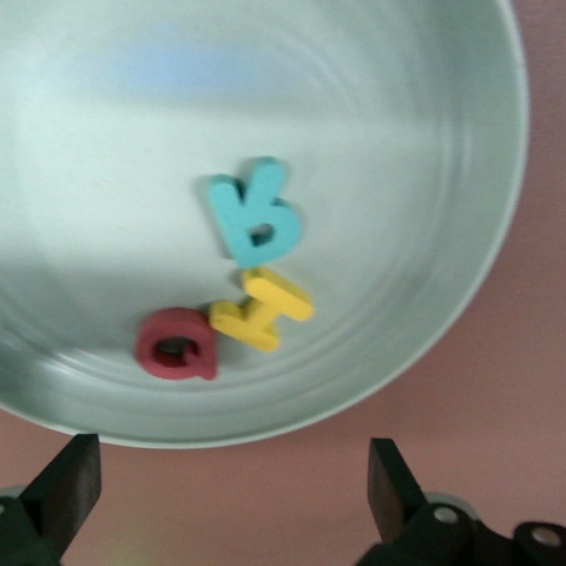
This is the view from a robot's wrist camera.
Input: For the fingers to point straight at the round mint-green plate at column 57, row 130, how much horizontal and vertical travel is needed? Use a full sentence.
Output: To face the round mint-green plate head-on, the hand should translate 5.1 cm to the left and 11.1 cm up.
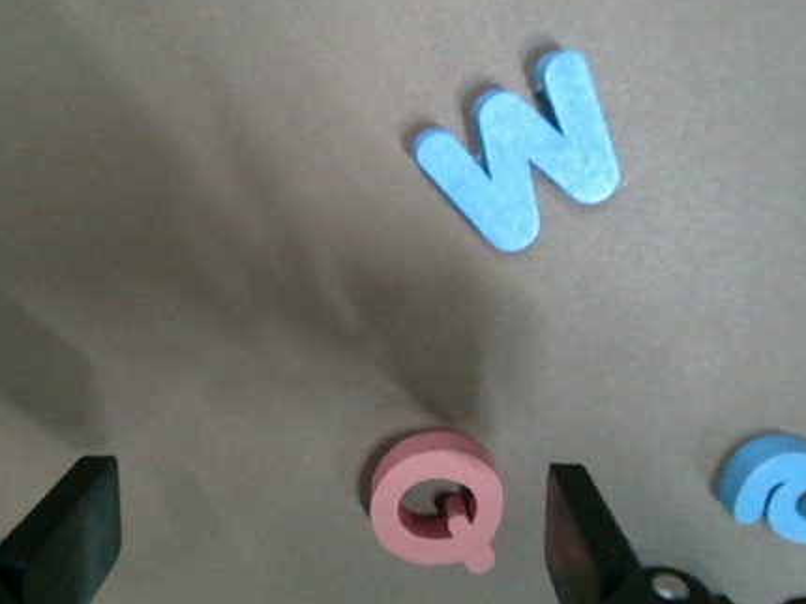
Input: For the fingers to point straight at the blue letter at column 568, row 149, how much horizontal and vertical travel is needed? Use a full sentence.
Output: To face the blue letter at column 568, row 149 head-on, the hand should translate 4.9 cm to the right and 7.9 cm up.
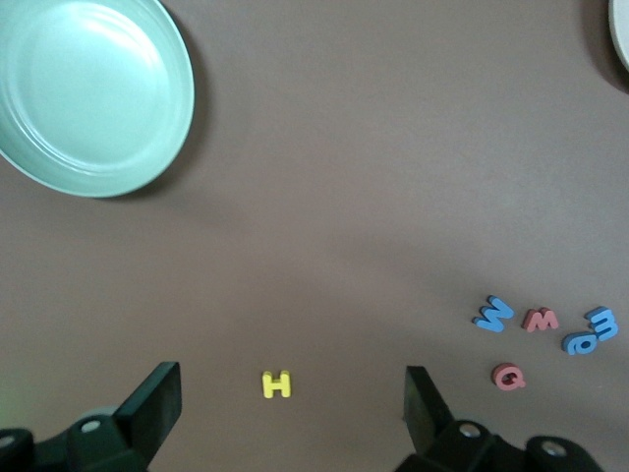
Input: For the fingers to point straight at the mint green plate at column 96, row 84, how much horizontal and vertical travel is needed? Use a full sentence.
Output: To face the mint green plate head-on, the hand should translate 19.4 cm to the left and 18.9 cm up.
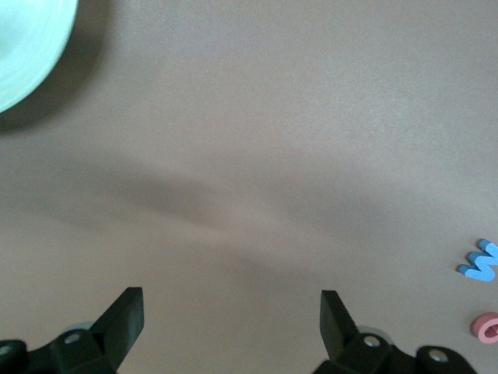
Input: For the fingers to point straight at the pale mint plate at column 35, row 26, how much horizontal and vertical travel is needed? Use a full sentence.
Output: To face the pale mint plate head-on, the hand should translate 12.1 cm to the left and 15.9 cm up.
